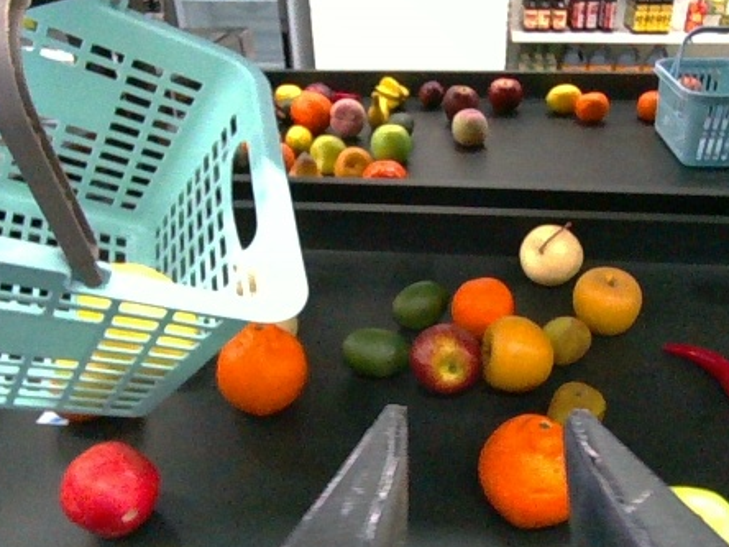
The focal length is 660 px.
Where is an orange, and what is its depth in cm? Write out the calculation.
Position in the image: (526, 470)
Endpoints: (517, 416), (527, 529)
Size in pixels = √((527 - 517)² + (529 - 416)²) = 113 px
Actual size ≈ 9.8 cm
Distance = focal length · actual size / size in pixels = 660 · 9.8 / 113 = 57.2 cm
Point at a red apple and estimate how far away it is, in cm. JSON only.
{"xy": [447, 358], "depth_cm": 72.1}
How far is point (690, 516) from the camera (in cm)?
7.4
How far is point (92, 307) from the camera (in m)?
0.36
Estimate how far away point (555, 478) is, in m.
0.56
